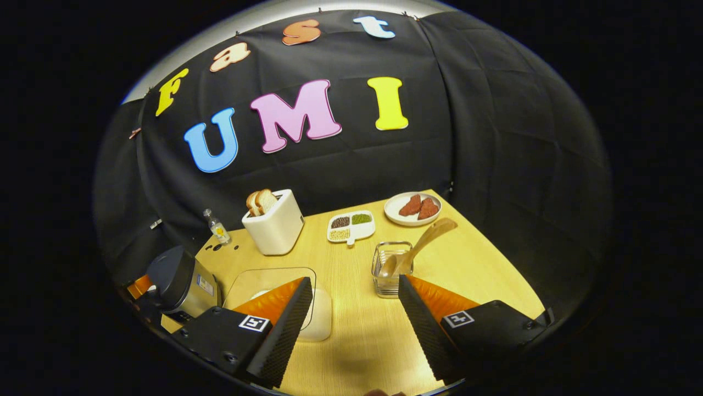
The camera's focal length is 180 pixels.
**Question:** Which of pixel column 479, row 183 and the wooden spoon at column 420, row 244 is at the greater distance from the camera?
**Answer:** pixel column 479, row 183

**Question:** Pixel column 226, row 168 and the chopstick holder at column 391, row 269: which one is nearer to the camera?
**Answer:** chopstick holder at column 391, row 269

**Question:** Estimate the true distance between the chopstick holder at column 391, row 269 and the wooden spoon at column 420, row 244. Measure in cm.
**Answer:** 9.1

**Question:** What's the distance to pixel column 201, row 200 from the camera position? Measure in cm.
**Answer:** 64.0

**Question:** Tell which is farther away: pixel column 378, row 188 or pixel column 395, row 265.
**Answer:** pixel column 378, row 188

